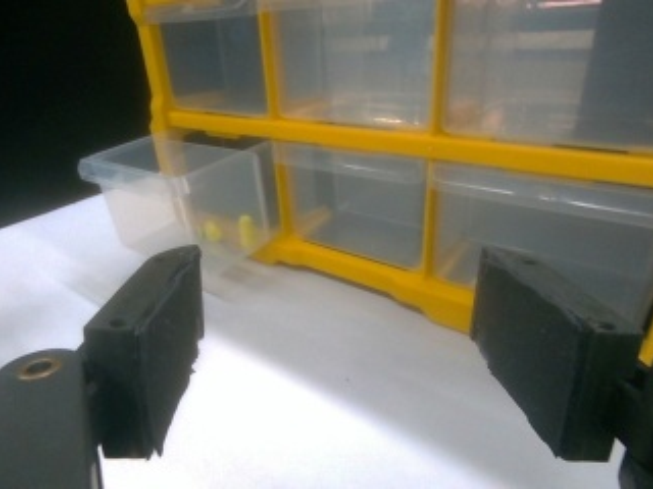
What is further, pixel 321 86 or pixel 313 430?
pixel 321 86

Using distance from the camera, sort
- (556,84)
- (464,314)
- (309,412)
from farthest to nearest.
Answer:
(464,314), (309,412), (556,84)

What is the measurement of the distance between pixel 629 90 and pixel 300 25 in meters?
0.184

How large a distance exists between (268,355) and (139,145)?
0.698ft

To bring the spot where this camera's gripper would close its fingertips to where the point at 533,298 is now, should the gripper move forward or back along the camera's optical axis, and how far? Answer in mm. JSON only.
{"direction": "back", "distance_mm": 32}

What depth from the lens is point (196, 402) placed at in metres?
0.242

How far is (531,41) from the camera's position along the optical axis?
212 mm

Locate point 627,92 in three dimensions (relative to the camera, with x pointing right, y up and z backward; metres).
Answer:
(0.129, 0.065, -0.199)

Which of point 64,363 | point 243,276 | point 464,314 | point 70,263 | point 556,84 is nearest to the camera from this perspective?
point 64,363

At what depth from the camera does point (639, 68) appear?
0.193m

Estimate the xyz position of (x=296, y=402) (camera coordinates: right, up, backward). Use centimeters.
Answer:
(-1.7, -8.7, -24.1)

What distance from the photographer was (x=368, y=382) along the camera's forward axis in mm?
253

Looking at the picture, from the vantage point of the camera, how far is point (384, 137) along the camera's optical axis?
0.874 feet

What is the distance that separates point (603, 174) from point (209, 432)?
0.226 meters

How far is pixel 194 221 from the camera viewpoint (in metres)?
0.288

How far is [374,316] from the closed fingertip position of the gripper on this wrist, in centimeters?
19.8

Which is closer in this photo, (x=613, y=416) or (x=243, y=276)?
(x=613, y=416)

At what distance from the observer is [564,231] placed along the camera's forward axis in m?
0.237

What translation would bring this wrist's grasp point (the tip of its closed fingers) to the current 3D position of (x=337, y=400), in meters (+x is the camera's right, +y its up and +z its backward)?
(0.005, -0.076, -0.129)

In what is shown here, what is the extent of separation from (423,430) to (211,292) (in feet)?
0.615

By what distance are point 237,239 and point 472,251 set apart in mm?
161

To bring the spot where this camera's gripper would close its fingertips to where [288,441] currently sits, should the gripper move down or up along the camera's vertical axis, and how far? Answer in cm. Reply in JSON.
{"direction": "down", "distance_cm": 9.0}

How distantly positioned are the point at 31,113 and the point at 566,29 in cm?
53.1

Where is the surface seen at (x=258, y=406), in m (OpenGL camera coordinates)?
(-0.038, -0.089, -0.239)

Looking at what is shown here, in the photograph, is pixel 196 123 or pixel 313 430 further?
pixel 196 123

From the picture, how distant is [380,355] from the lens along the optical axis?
271 millimetres

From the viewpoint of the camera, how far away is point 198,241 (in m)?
0.295
